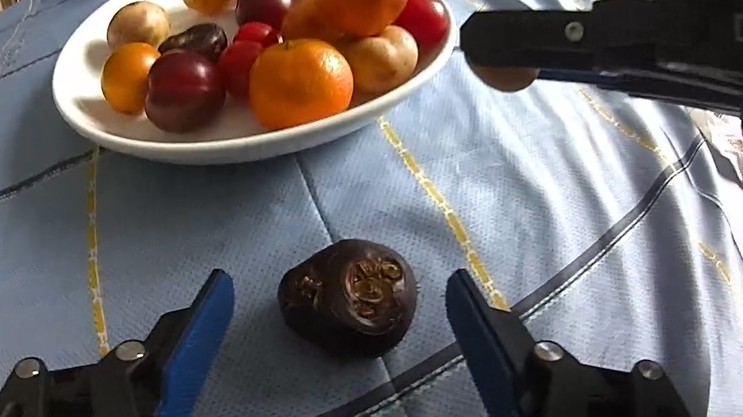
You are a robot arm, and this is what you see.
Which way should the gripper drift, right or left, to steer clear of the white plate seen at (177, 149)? right
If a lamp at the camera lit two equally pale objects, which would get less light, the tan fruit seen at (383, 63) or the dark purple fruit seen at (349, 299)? the tan fruit
